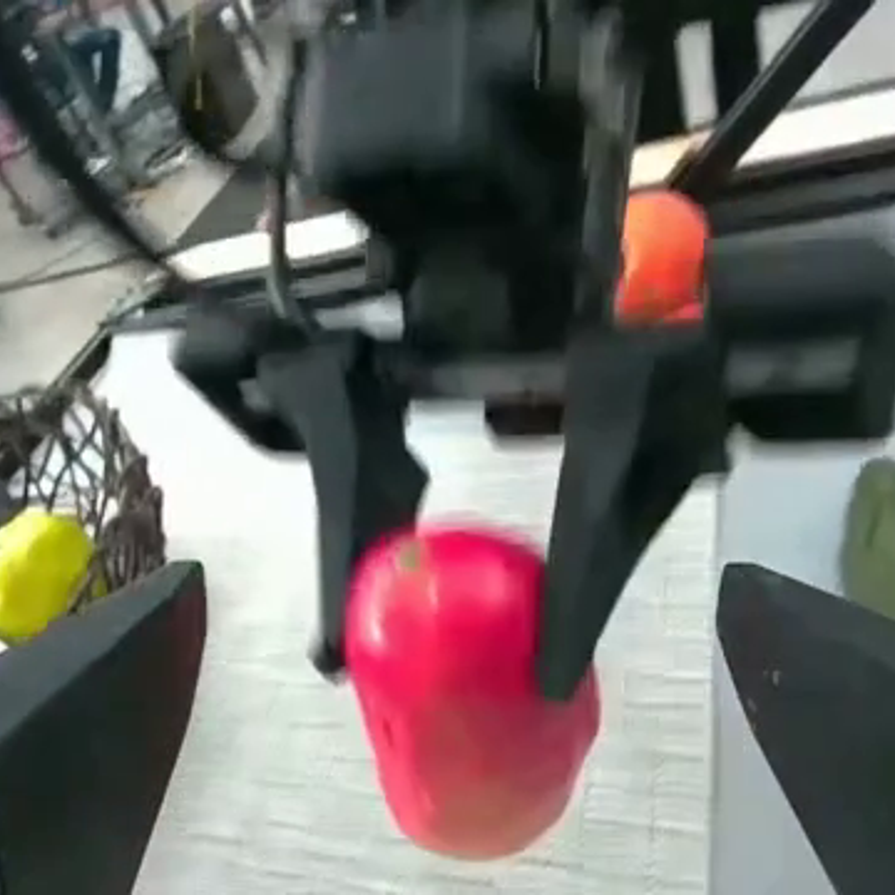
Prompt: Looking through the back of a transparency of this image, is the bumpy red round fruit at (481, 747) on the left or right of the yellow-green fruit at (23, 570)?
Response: left

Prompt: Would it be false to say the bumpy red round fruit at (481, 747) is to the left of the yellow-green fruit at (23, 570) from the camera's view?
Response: yes

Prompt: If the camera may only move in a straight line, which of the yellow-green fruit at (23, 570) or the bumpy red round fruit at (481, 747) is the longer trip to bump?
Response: the yellow-green fruit

